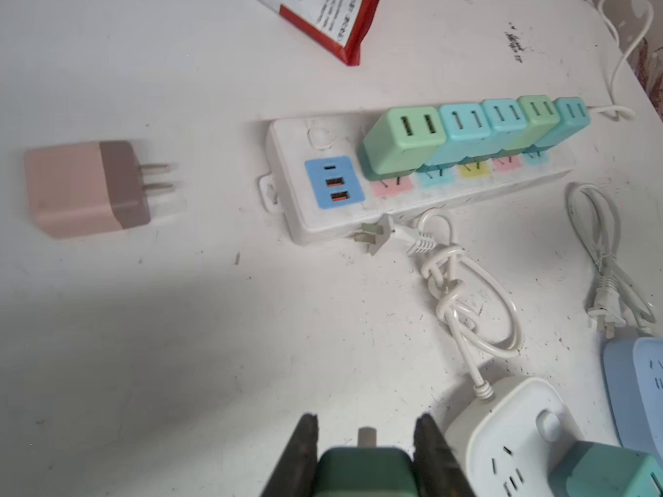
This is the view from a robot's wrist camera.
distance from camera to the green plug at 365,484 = 0.071m.
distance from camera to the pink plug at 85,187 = 0.179m.
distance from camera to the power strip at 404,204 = 0.230m.
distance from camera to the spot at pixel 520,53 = 0.403m.
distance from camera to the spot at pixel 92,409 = 0.174m.
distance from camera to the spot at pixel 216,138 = 0.238m.
